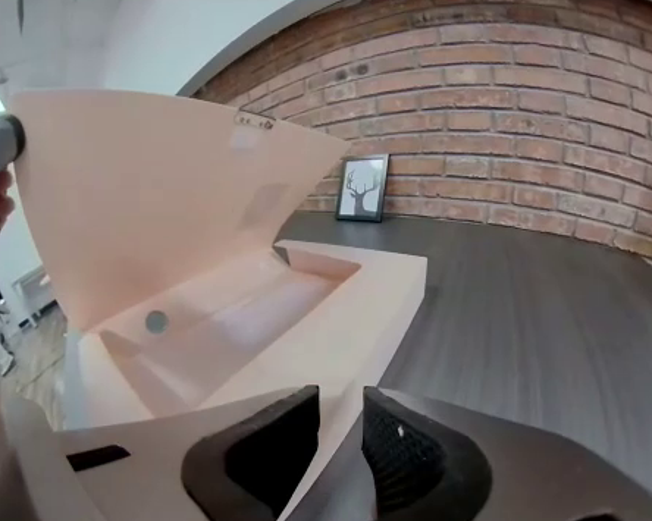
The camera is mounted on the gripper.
distance from camera to the point at (367, 260):
23.5 cm.
distance from camera to the point at (395, 162):
59.7 cm.
distance from camera to the point at (360, 244):
47.2 cm.
